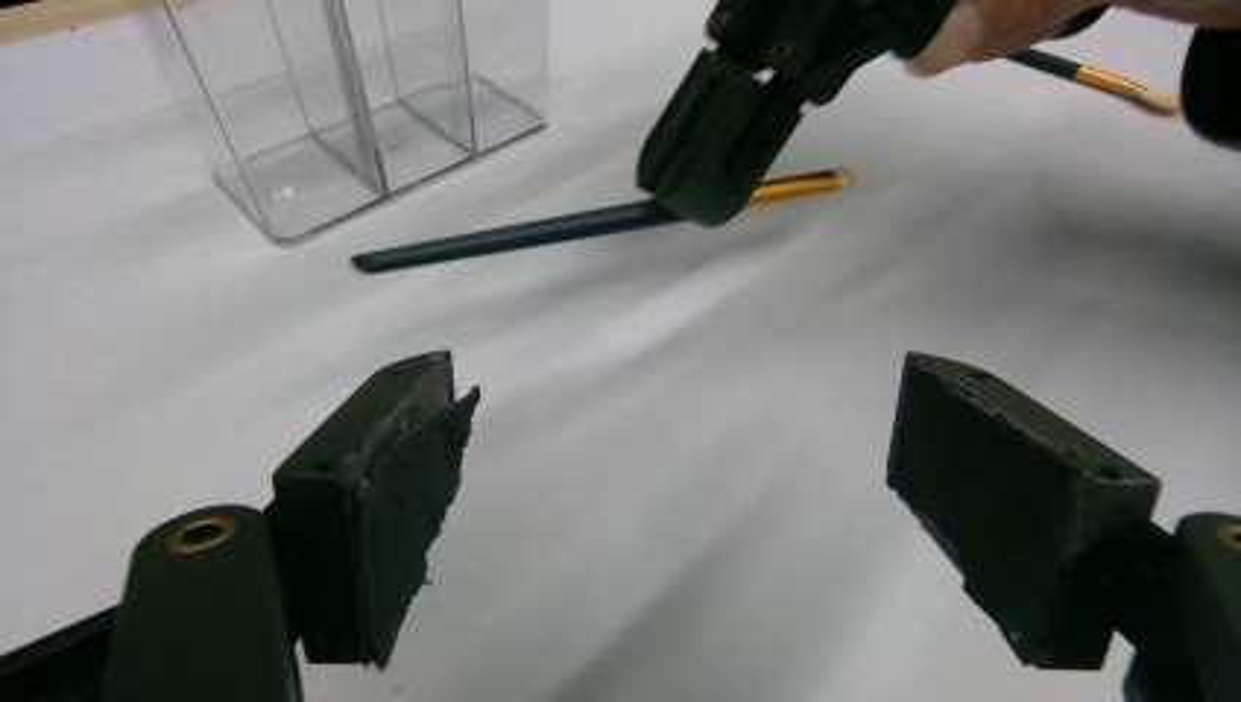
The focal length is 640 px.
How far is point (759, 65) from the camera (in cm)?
16.4
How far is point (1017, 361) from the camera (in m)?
0.220
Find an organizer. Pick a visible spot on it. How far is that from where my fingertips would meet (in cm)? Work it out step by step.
Where the fingertips would meet: at (678, 387), depth ≈ 11.2 cm
Organizer: at (346, 95), depth ≈ 20.5 cm
Ahead = object depth - fingertip depth = 20.5 - 11.2 = 9.3 cm
Right of the fingertips ≈ -9.9 cm
Down from the fingertips ≈ -8.9 cm
Distance = √(ahead² + right² + down²) = √(9.3² + (-9.9)² + (-8.9)²) = 16.2 cm
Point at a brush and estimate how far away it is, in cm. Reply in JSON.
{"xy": [639, 214], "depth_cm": 17.2}
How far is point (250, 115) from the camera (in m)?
0.188
